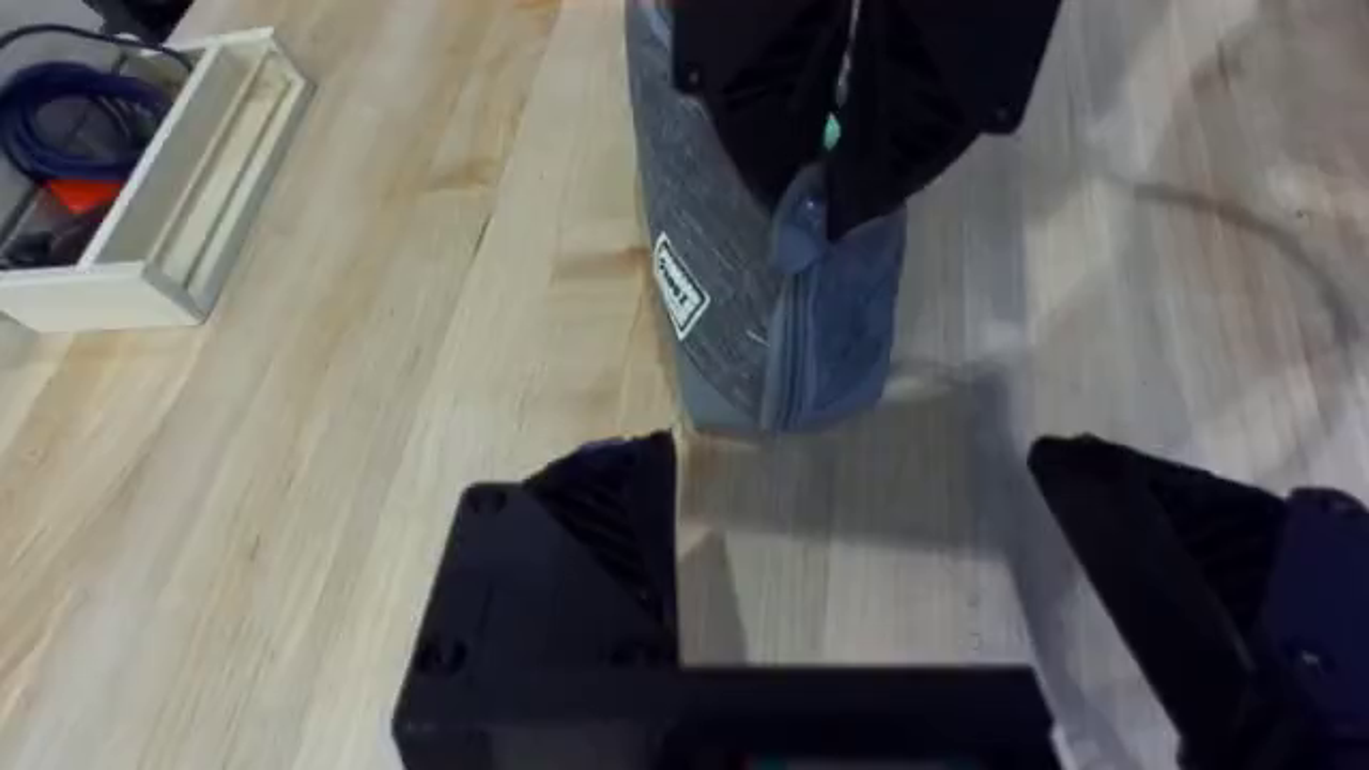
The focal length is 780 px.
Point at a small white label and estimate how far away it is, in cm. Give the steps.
Position in the image: (681, 291)
Endpoints: (661, 234), (694, 322)
Size in the image = sqrt((694 - 661)^2 + (322 - 234)^2) = 94 px
Actual size: about 3.2 cm
Distance from the camera = focal length * actual size / size in the image = 780 * 3.2 / 94 = 26.6 cm
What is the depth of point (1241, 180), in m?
0.307
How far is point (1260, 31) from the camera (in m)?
0.341
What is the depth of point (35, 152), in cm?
39.6
